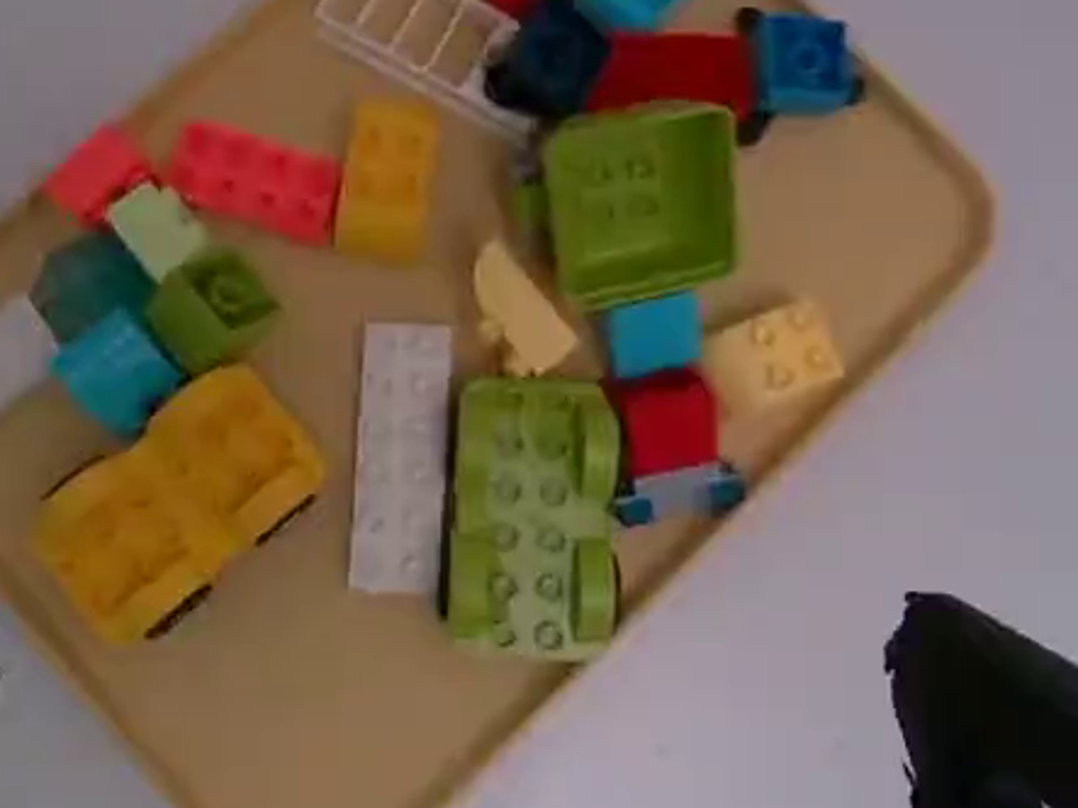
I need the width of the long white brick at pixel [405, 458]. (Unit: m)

Approx. 0.033 m.

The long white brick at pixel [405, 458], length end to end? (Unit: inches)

Approx. 3.8 in.

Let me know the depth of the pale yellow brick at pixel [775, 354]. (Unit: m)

Approx. 0.348 m.

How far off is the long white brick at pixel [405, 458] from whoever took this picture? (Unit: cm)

Approx. 34.4 cm.

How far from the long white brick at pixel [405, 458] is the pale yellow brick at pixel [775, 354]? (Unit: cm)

Approx. 14.1 cm.

